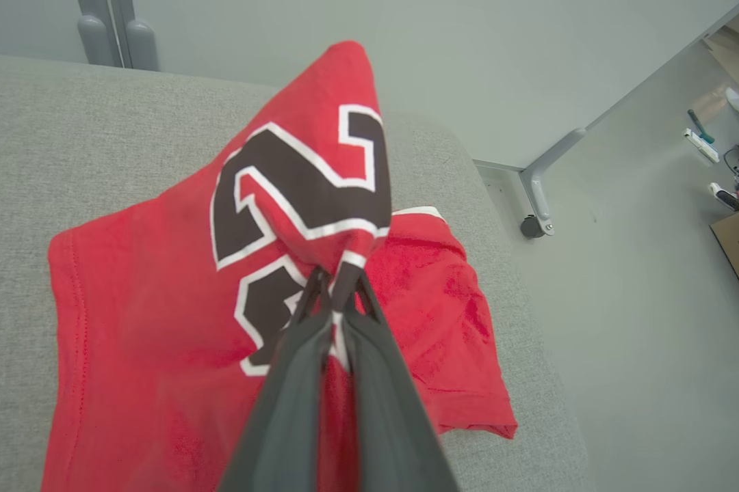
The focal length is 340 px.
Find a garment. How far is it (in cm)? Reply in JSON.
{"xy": [180, 272], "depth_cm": 15.7}
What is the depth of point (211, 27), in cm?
53.6
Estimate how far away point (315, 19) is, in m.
0.545
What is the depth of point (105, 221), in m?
0.197
